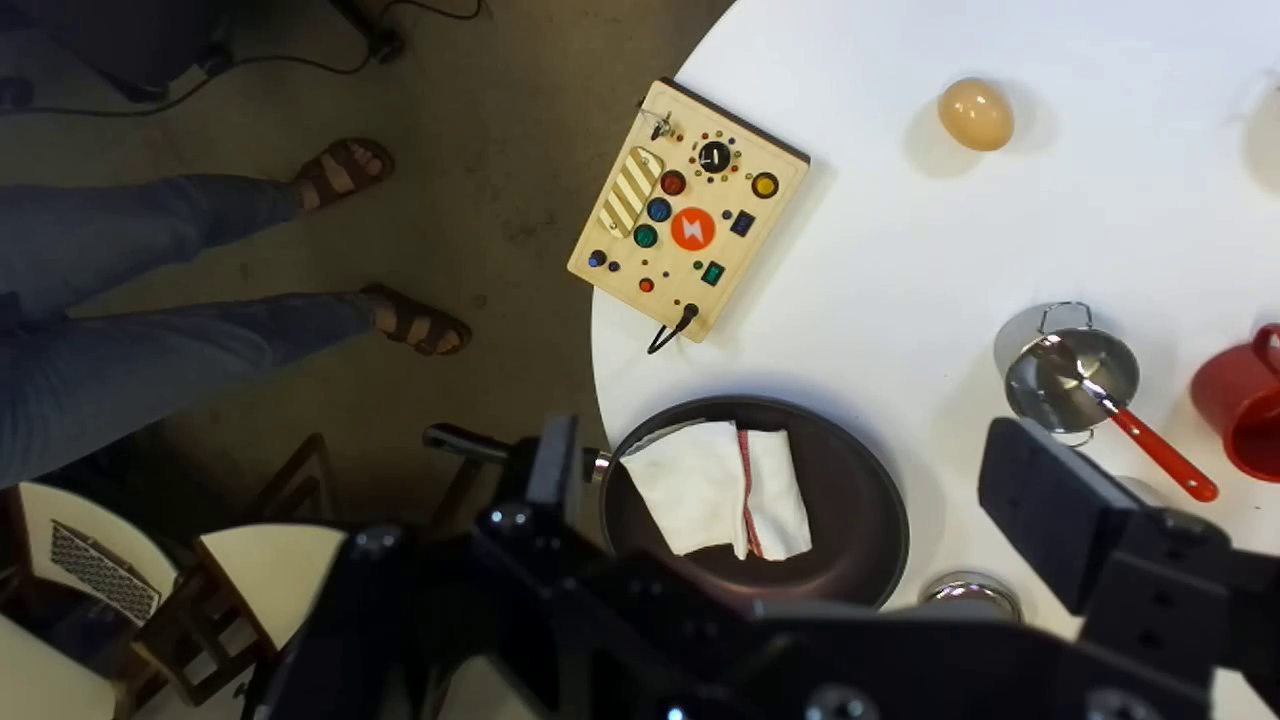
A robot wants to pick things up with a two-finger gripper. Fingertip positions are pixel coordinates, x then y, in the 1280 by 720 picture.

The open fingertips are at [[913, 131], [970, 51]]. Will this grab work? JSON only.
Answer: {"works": false, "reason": "slips"}

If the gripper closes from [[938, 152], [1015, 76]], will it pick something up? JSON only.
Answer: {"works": true}

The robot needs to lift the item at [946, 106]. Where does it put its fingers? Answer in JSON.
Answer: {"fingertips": [[944, 149], [1004, 78]]}

